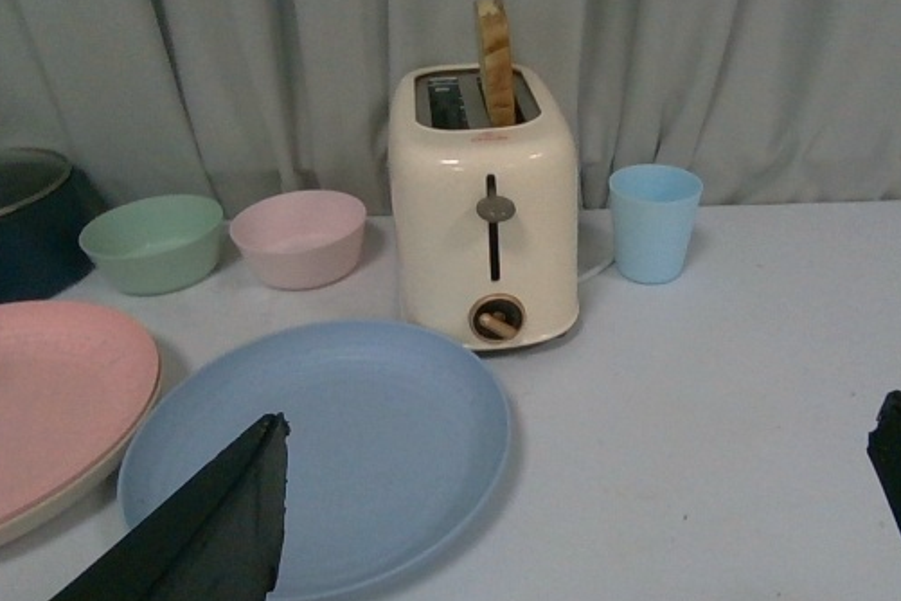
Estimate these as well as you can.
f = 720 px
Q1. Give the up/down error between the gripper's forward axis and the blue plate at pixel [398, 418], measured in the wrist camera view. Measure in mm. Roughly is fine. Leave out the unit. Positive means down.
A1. 260

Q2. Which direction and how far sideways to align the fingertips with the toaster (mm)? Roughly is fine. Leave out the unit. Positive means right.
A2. -14

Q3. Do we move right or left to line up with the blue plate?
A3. left

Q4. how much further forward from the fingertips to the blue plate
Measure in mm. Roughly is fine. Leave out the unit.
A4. 281

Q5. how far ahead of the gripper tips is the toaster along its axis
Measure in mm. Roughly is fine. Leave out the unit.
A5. 331

